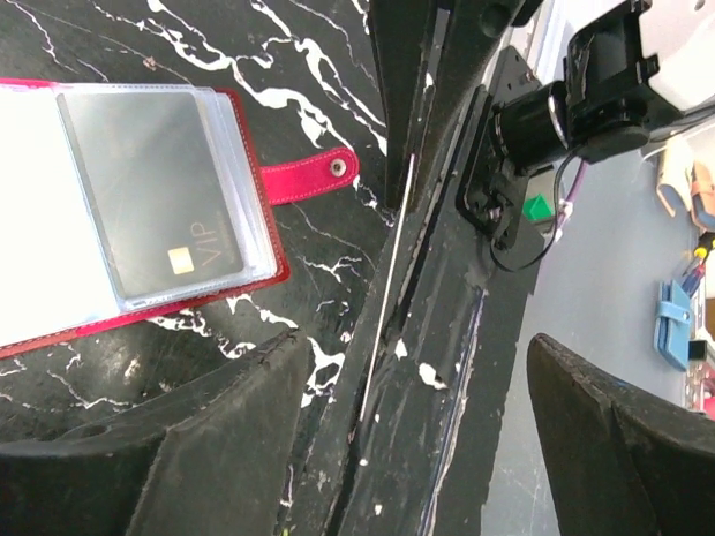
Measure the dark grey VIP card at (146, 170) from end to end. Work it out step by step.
Actual span ≈ 8.5 cm
Edge pixels: (124, 92), (180, 286)
Span in the image = √((180 − 124)² + (286 − 92)²) = 202 px
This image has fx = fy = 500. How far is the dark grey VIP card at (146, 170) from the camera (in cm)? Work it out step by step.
Depth = focal length × actual span / span in the image = 500 × 8.5 / 202 = 21.0 cm
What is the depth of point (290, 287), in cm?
27.4
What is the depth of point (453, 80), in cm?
15.0
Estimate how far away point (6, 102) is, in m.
0.185
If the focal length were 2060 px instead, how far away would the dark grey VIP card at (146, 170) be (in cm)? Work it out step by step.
Depth = focal length × actual span / span in the image = 2060 × 8.5 / 202 = 86.7 cm
